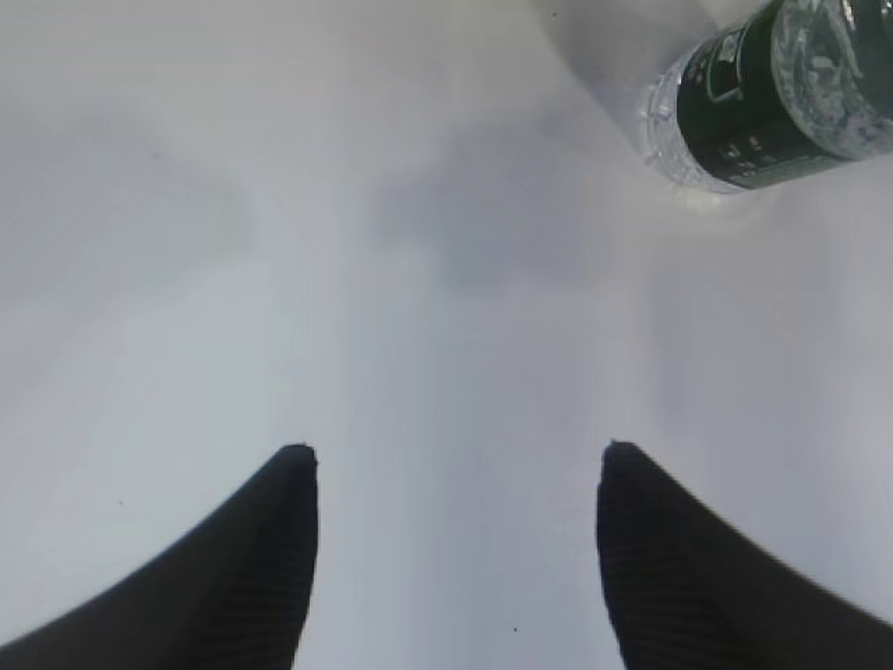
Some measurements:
Q: Relative to the gripper, how far over to the left or right is the bottle at (783, 98)?
(A) right: 8.9 centimeters (B) left: 8.9 centimeters
A: (A)
Q: Give the vertical distance between the gripper's pointing direction and the bottle at (783, 98) in the hand-mounted camera view.
(A) up: 6.0 centimeters (B) down: 6.0 centimeters
A: (A)
Q: What's the remaining forward stroke to the bottle at (783, 98)?
(A) 9.6 centimeters (B) 6.7 centimeters
A: (A)
